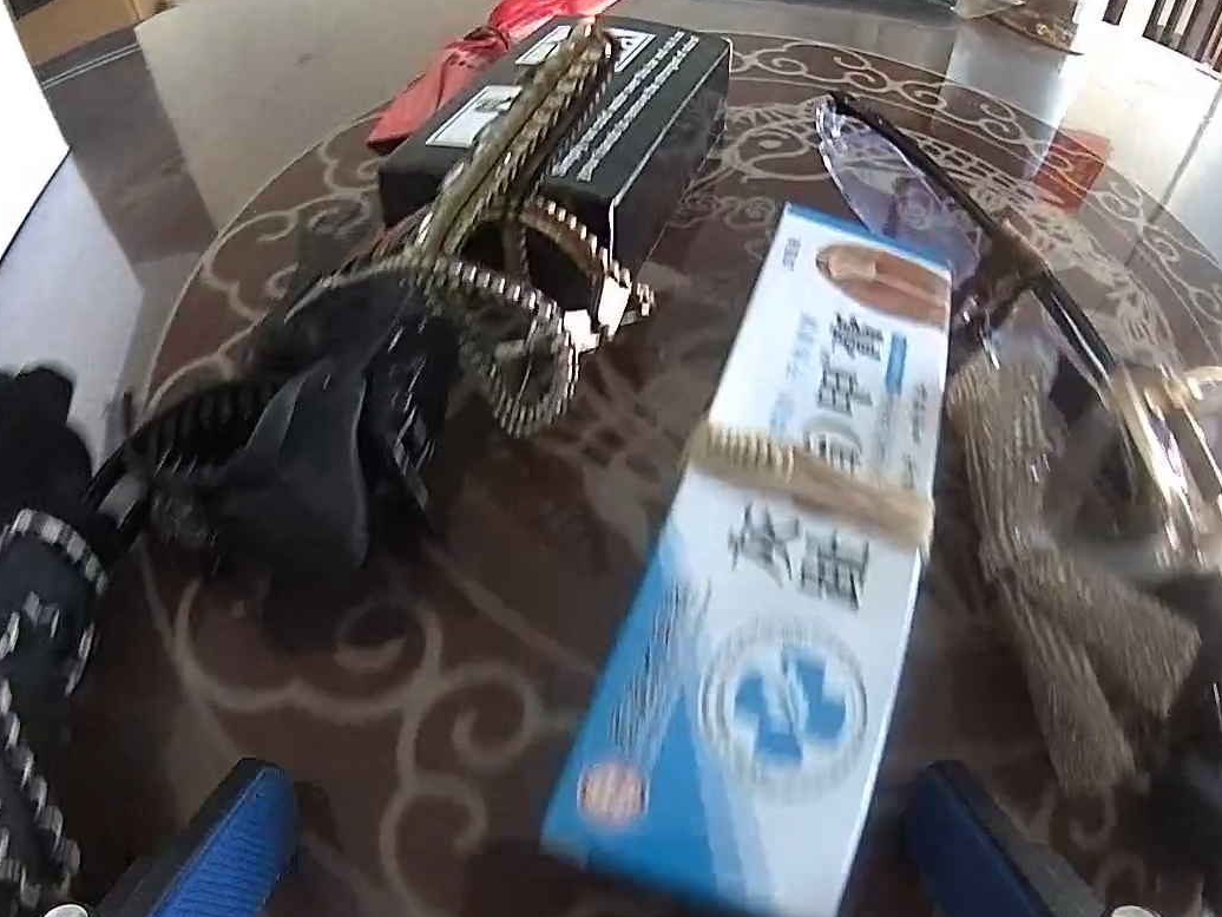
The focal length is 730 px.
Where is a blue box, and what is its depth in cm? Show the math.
Pixel: (793, 568)
Endpoints: (661, 526), (914, 606)
Span in the image = √((914 - 661)² + (606 - 526)²) = 265 px
Actual span ≈ 4.0 cm
Distance from the camera = focal length × actual span / span in the image = 730 × 4.0 / 265 = 11.0 cm
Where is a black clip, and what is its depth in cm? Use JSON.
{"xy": [345, 450], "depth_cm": 10.8}
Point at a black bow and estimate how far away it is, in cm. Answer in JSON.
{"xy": [14, 615], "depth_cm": 9.5}
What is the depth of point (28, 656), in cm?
9.6
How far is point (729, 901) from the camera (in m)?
0.083
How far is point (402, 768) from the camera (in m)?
0.115
